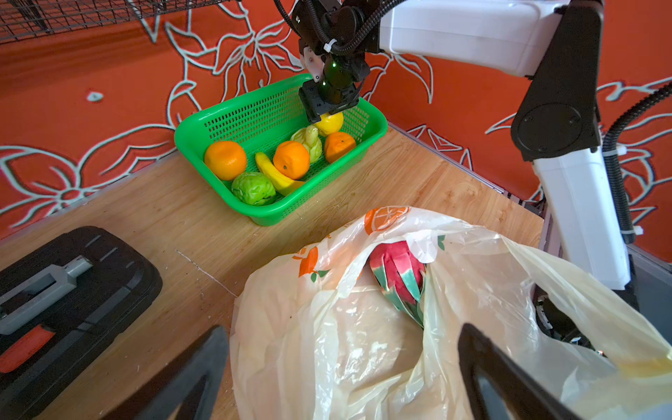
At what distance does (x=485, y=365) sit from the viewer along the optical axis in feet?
0.252

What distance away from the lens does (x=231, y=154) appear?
454 mm

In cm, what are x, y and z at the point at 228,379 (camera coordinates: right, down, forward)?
(-14.8, 21.7, 30.7)

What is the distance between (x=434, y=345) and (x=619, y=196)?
0.817 feet

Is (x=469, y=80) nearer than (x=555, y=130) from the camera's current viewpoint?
No

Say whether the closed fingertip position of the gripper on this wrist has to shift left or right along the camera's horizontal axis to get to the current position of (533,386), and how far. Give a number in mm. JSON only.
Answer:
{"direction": "right", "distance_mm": 53}

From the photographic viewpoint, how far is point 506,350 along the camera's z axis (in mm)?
260

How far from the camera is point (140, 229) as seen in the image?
1.327ft

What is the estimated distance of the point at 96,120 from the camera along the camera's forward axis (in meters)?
0.400

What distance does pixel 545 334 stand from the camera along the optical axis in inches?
9.93

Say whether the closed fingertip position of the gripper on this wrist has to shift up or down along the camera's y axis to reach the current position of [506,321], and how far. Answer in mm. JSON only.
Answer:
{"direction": "down", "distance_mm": 78}

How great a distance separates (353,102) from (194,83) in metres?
0.339

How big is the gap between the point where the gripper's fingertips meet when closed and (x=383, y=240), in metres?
0.164

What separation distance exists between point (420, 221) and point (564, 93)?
0.554 ft

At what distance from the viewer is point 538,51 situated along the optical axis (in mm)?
222

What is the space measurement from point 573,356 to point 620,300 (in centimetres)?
7.2

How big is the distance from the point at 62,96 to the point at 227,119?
8.98 inches

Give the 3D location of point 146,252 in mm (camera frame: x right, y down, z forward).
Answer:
(-318, 77, 384)

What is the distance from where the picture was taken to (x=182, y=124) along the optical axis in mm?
422

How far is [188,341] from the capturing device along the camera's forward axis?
32.5 cm

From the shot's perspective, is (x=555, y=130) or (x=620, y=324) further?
(x=555, y=130)

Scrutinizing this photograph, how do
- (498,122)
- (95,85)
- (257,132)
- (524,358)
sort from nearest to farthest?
(524,358) → (95,85) → (257,132) → (498,122)

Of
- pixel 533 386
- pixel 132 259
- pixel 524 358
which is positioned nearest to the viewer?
pixel 533 386

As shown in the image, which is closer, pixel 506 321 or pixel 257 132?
pixel 506 321

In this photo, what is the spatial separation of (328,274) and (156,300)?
290 mm

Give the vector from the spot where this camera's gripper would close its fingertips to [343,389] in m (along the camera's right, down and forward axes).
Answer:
(0.004, 0.186, 0.224)

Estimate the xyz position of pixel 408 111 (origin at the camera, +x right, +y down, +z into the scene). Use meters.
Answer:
(0.202, -0.255, 0.713)
